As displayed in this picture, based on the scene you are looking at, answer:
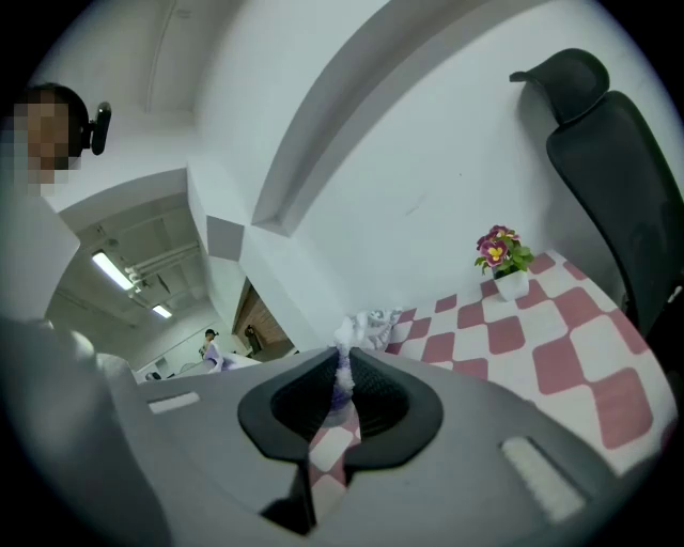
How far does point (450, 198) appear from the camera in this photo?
36.6 cm

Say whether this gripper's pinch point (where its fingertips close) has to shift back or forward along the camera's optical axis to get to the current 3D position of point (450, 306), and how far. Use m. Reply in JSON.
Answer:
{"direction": "forward", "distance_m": 0.306}

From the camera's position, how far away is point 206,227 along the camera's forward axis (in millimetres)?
675

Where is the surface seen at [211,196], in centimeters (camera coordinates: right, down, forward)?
(-70.9, -40.1, 67.7)

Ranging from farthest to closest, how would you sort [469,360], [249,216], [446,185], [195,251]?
[195,251] > [249,216] > [446,185] > [469,360]

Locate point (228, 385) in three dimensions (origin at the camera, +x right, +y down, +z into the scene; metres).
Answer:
(-0.050, 0.050, 0.052)

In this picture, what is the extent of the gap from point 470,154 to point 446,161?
6.8 cm

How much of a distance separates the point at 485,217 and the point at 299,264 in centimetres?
79.4

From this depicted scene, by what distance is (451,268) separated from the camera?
43.8 centimetres

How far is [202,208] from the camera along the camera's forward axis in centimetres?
64.2

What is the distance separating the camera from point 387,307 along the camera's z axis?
2.113 ft

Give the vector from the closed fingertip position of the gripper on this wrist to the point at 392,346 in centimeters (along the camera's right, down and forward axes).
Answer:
(15.0, 16.6, 31.8)

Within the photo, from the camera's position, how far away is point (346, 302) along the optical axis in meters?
0.78

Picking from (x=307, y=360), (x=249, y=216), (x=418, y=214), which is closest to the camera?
(x=307, y=360)

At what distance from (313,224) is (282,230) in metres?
0.23

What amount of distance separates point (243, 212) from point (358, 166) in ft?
2.07

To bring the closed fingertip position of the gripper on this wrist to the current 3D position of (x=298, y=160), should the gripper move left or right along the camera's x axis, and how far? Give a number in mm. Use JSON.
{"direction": "left", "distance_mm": 164}

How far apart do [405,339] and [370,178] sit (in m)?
0.50

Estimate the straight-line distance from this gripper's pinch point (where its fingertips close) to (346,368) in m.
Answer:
0.02

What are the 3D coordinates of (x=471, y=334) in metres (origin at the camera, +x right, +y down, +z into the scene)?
(0.263, 0.132, 0.264)

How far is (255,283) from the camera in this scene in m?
0.93

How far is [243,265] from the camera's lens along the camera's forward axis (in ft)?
3.12

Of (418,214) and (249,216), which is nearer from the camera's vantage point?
(418,214)

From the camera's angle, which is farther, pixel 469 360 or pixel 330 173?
pixel 330 173

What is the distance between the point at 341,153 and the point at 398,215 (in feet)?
0.95

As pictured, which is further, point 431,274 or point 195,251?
point 195,251

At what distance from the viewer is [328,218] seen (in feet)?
2.07
